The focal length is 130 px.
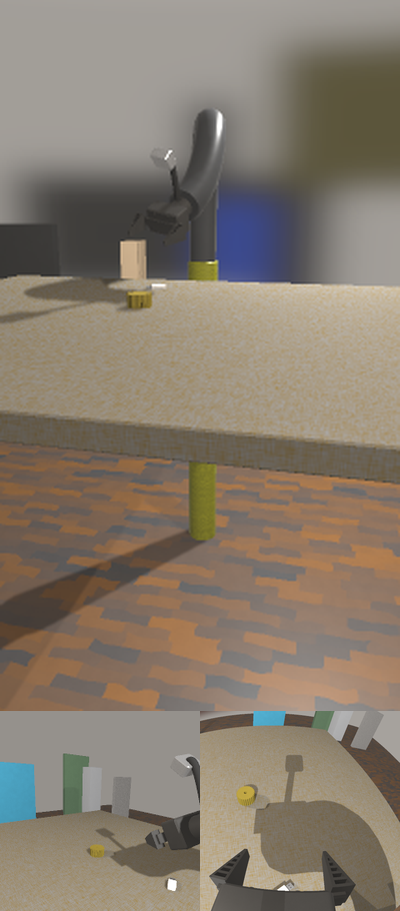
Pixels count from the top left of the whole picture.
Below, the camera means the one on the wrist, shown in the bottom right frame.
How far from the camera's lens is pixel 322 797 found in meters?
0.36

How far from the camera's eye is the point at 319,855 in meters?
0.26

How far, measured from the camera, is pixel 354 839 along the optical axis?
0.30 m

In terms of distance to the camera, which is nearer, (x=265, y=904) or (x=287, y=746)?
(x=265, y=904)

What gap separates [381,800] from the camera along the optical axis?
416mm

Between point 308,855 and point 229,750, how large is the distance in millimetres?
465

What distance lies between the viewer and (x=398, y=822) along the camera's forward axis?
1.218 feet

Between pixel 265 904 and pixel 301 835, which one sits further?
pixel 301 835

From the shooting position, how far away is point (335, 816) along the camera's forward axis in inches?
13.08

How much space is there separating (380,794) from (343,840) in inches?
11.03

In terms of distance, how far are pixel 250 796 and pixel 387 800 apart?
2.31 m

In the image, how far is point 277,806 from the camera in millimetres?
315

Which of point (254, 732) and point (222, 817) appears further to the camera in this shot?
point (254, 732)

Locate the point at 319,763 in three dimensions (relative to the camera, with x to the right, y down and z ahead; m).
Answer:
(0.072, -0.173, 0.459)

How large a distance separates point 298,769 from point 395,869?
41.8cm

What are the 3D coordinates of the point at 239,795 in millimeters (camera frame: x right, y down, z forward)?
(-141, -36, 283)

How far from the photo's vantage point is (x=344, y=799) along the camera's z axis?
1.230 ft
